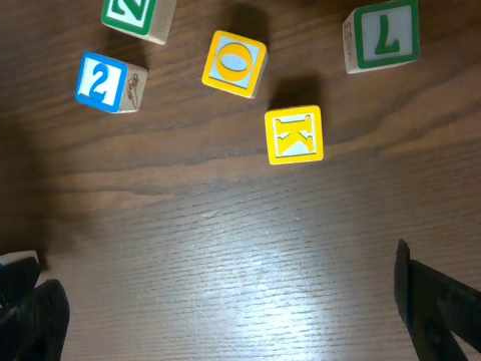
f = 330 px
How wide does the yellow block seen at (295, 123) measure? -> ~0.030 m
